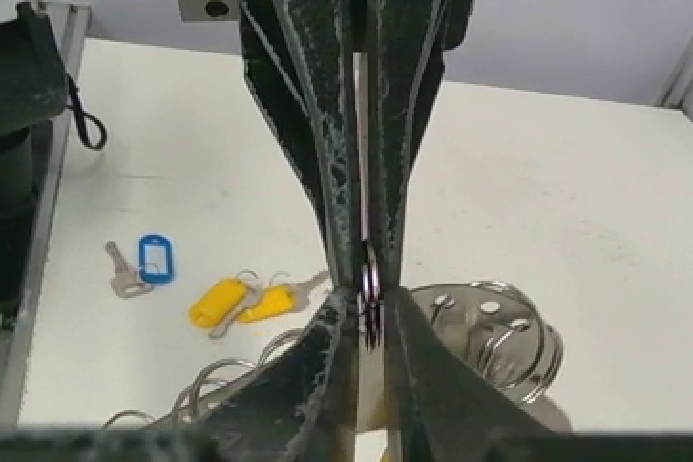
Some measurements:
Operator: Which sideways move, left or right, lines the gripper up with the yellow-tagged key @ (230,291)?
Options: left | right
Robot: left
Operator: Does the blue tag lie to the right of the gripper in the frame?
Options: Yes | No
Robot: No
